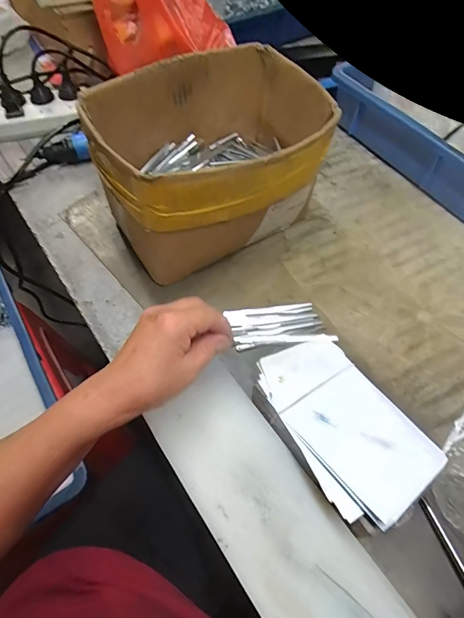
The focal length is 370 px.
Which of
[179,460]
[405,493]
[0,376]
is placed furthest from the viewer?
[0,376]

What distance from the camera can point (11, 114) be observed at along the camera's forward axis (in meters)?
0.543

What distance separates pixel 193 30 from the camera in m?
0.469

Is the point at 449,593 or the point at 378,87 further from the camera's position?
the point at 378,87

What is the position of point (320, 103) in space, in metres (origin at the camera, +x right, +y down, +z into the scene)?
(0.096, -0.222, 0.397)

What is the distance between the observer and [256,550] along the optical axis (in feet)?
0.974

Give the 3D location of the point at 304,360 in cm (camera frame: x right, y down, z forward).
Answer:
(6.8, 4.8, 34.7)

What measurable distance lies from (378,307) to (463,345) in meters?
0.099

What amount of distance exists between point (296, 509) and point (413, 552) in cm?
10.1

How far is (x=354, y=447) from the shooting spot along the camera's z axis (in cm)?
30.9

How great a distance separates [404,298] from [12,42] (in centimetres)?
79.7

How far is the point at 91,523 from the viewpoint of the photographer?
44.3cm

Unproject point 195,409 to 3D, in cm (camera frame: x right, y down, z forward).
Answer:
(-3.5, 9.7, 35.5)

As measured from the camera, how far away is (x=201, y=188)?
12.66 inches

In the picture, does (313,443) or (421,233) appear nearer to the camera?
(313,443)

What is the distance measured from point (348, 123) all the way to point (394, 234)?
0.688 ft

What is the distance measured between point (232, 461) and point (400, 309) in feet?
0.863

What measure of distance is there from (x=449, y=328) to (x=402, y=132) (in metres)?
0.289

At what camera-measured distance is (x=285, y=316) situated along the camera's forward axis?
0.412 metres

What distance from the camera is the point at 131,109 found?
15.71 inches

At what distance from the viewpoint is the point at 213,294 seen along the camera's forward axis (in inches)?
17.10

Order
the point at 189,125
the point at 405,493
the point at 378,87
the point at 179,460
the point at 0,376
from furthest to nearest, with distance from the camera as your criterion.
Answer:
the point at 378,87, the point at 0,376, the point at 189,125, the point at 179,460, the point at 405,493

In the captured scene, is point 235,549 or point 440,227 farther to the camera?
point 440,227
